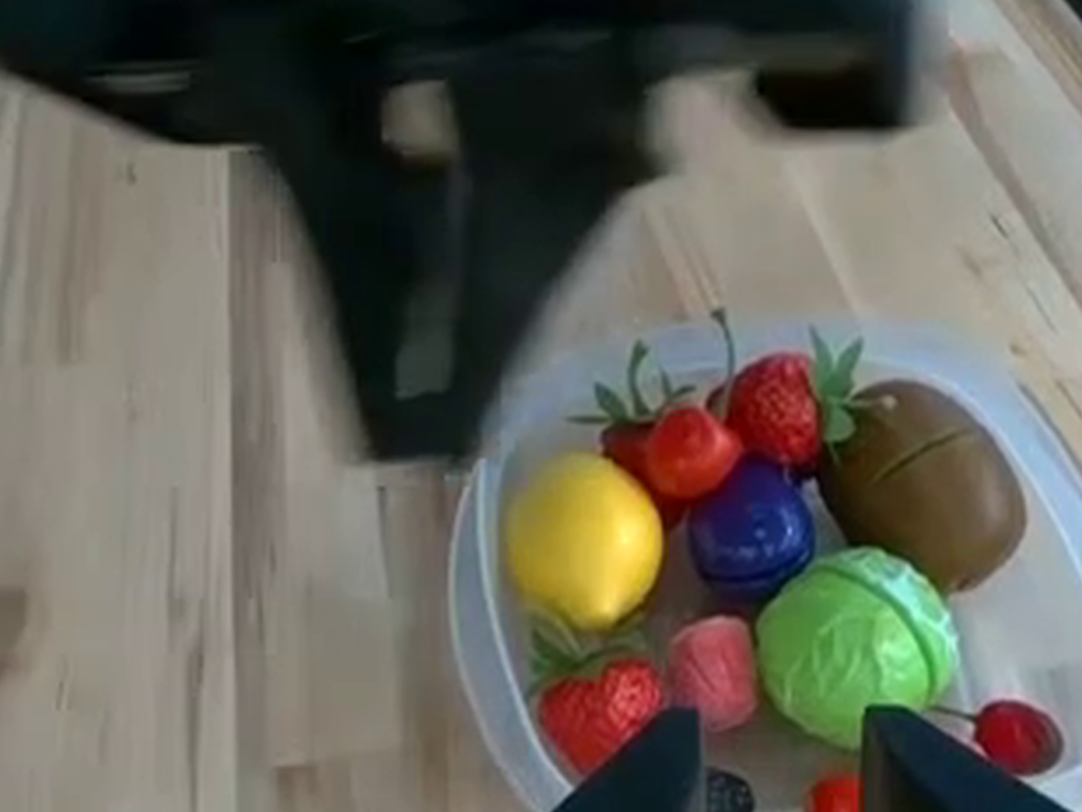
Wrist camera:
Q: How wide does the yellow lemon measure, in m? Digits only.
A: 0.044
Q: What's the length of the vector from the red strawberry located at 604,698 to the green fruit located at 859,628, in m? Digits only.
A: 0.068
